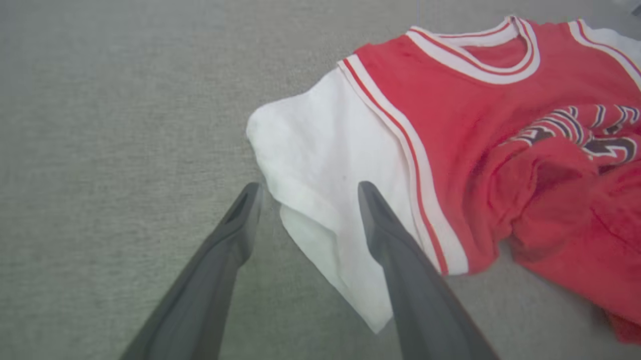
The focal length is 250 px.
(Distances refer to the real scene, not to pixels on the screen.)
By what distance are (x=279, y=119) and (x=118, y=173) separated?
100mm

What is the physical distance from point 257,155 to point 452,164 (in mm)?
124

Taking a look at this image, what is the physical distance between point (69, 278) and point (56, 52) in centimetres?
18.5

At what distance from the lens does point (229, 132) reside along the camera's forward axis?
15.8 centimetres

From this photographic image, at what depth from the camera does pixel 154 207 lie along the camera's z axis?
0.440 feet

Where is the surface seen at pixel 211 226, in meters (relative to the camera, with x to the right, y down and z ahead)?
(-0.059, 0.030, 0.133)

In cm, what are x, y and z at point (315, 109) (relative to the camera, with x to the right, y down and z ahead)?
(-0.3, -4.2, 16.6)

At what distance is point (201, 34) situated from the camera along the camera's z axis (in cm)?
20.2

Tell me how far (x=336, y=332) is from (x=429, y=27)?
275 mm

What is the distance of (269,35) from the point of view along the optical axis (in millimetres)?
209

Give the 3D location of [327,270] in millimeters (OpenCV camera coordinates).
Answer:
(4, 54, 133)

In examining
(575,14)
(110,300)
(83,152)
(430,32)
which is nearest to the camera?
(110,300)

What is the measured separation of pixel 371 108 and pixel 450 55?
9.8cm

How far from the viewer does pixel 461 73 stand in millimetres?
199

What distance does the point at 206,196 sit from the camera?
0.458 ft

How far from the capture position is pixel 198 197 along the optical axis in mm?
139

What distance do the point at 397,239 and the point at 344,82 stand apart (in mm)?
140

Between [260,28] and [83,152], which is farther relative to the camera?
[260,28]

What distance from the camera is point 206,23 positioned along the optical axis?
0.21m

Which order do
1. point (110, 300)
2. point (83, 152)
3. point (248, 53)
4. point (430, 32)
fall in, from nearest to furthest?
1. point (110, 300)
2. point (83, 152)
3. point (248, 53)
4. point (430, 32)

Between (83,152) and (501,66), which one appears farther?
(501,66)

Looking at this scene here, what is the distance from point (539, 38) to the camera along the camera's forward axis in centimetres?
24.3

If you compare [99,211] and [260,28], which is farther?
[260,28]
